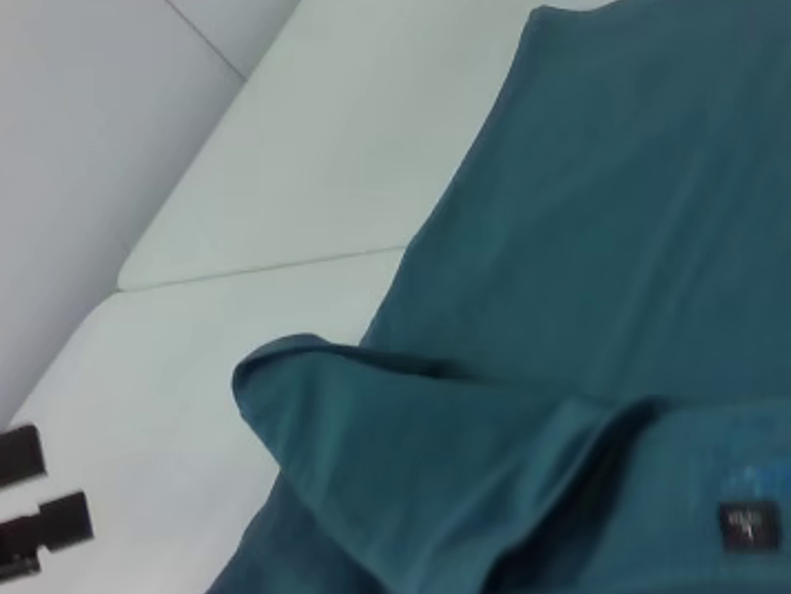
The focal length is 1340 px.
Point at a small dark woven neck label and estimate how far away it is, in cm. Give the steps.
Position in the image: (747, 521)
Edges: (721, 527), (781, 527)
Apparent span = 781 - 721 = 60 px
Real span ≈ 1.8 cm
Distance = focal length · real span / apparent span = 1340 · 1.8 / 60 = 40.2 cm
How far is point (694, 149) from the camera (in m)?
0.549
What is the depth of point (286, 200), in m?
0.812
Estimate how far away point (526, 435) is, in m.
0.495
